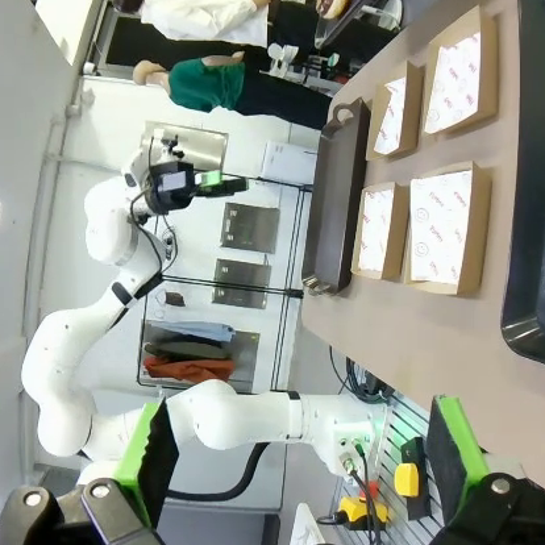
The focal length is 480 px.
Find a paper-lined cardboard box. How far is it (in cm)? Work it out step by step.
Location: (383, 212)
Endpoints: (375, 278), (388, 183)
Apparent size = √((388 − 375)² + (278 − 183)²) = 96 px
Physical size ≈ 14.6 cm
Depth = focal length × physical size ÷ apparent size = 480 × 14.6 ÷ 96 = 73.0 cm
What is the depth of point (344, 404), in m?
1.017
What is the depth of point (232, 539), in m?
4.246
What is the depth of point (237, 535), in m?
4.259
